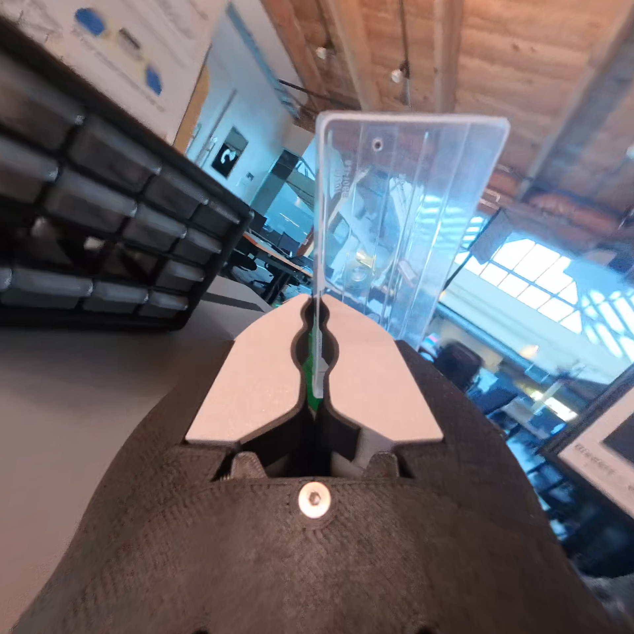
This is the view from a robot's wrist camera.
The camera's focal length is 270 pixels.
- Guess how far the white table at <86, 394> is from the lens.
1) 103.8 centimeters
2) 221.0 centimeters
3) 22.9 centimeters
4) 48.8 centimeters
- 3)
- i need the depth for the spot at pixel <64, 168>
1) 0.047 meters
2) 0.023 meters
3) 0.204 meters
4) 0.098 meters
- 3)
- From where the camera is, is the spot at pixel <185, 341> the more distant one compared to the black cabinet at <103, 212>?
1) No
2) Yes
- 2)
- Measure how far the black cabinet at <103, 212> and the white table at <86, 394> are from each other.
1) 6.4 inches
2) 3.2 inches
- 1)
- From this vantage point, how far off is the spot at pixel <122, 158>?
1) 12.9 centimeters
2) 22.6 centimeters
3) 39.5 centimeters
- 2)
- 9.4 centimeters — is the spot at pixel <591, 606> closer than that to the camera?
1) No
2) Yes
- 2)
